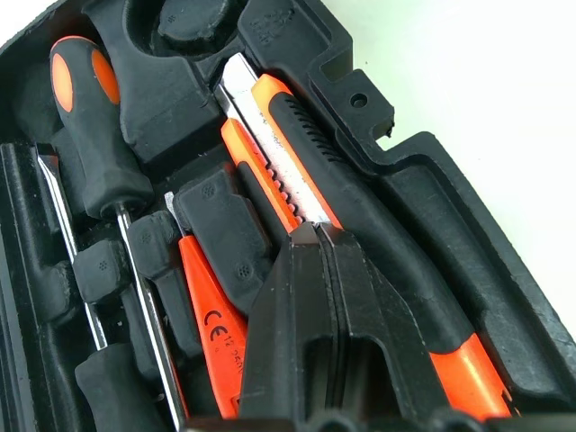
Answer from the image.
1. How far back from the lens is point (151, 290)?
11.6 centimeters
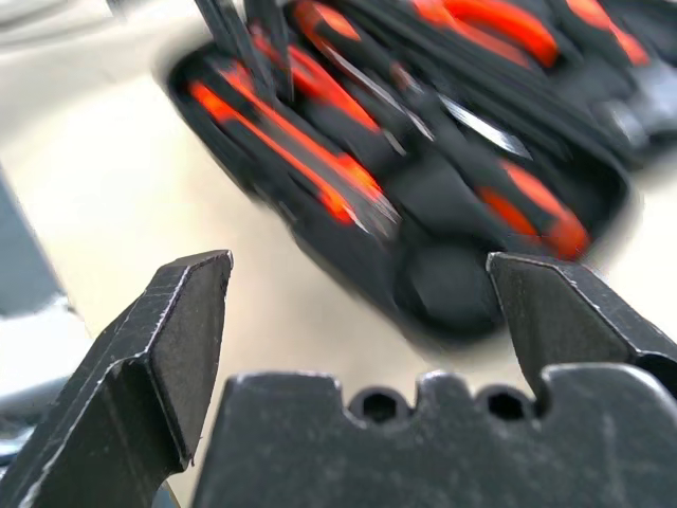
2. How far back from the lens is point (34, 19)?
32.6 centimeters
